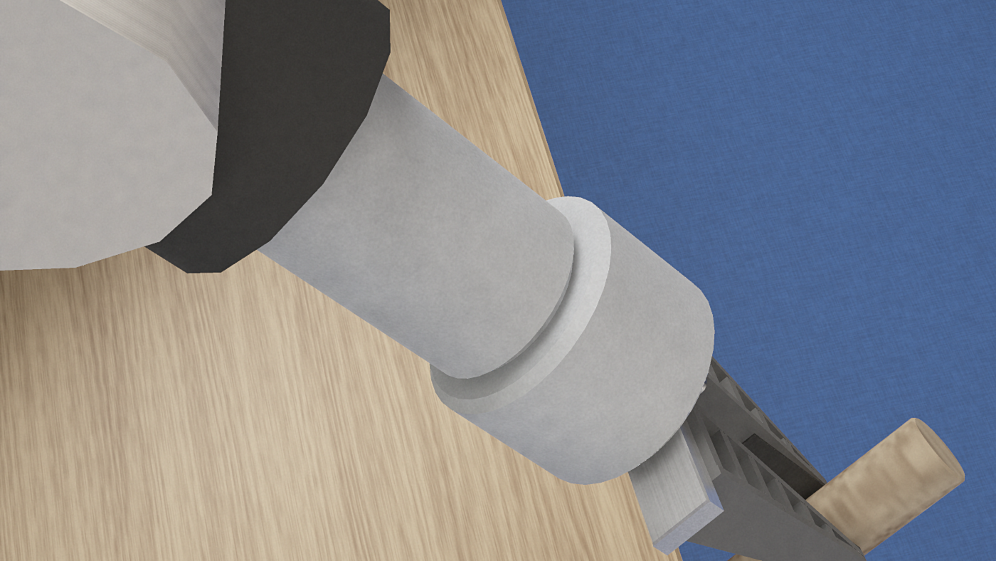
The surface at column 521, row 251 and the surface at column 618, row 16 sit about 125.8 cm from each other.
In the comparison between the surface at column 87, row 529 and the surface at column 245, row 203, the closer to the camera is the surface at column 245, row 203.
Measured from the camera, the surface at column 618, row 16 is 153.5 cm away.
From the viewpoint of this photo, the surface at column 218, row 145 is 26.5 cm away.
The picture puts the surface at column 765, row 460 at a depth of 40.1 cm.
Comparing the surface at column 521, row 251 and the surface at column 163, row 153, the more distant object is the surface at column 521, row 251.
As the crow flies, the surface at column 245, row 203 to the surface at column 87, row 529 is 28.7 cm.
